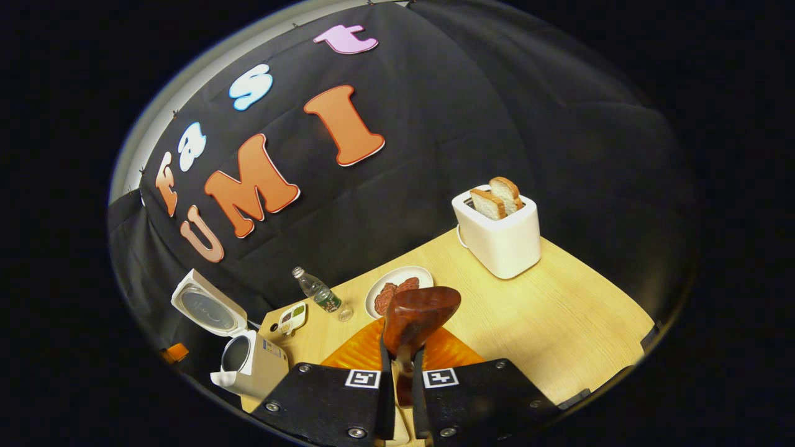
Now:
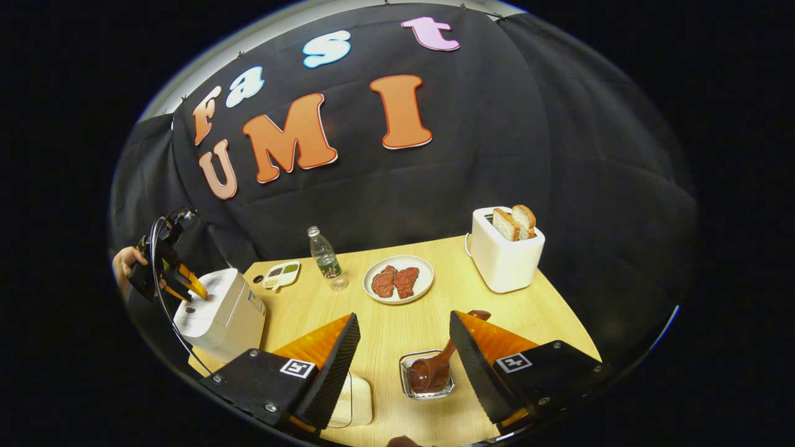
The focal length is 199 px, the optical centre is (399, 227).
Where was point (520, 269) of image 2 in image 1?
[520, 246]
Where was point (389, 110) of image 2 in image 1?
[332, 128]
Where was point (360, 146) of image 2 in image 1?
[318, 173]
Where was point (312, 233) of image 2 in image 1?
[297, 274]
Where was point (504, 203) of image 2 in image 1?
[484, 181]
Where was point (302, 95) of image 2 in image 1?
[245, 140]
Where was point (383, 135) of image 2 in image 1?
[335, 154]
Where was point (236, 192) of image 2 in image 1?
[224, 252]
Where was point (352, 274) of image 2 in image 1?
[355, 301]
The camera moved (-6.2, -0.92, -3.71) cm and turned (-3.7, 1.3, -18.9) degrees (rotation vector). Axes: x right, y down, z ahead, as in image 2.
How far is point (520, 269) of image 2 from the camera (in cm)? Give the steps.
Match in image 1: (520, 246)
Lens distortion: too large to triangulate
Depth ≈ 36.7 cm
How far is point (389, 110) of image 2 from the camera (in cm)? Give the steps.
Match in image 1: (332, 128)
Lens distortion: too large to triangulate
Depth ≈ 53.0 cm
